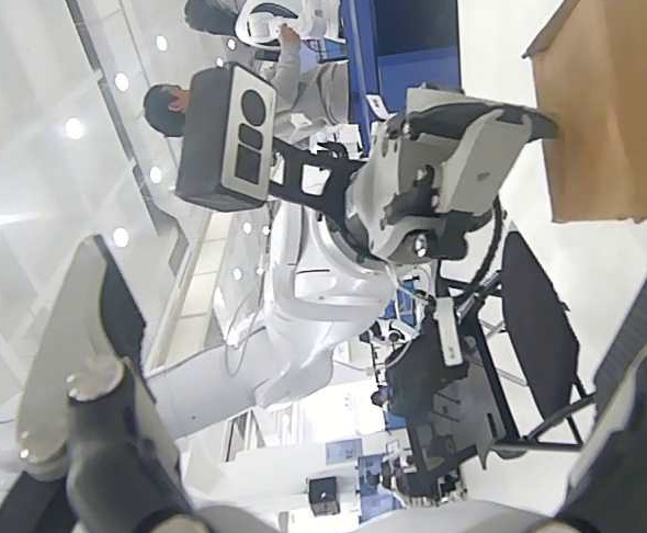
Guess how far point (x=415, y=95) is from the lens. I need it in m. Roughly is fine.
The z-distance from the camera to point (x=415, y=95) is 0.24 m.
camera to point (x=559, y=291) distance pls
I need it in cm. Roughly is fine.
From the lens, point (x=559, y=291) is about 44 cm away.
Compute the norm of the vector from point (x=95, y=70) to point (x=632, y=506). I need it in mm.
Going straight from point (x=95, y=70) to point (x=632, y=506) covers 6688 mm.
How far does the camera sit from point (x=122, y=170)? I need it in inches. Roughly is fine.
From the lens, point (x=122, y=170) is about 239 in away.
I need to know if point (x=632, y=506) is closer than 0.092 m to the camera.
yes
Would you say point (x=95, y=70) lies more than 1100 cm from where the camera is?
no
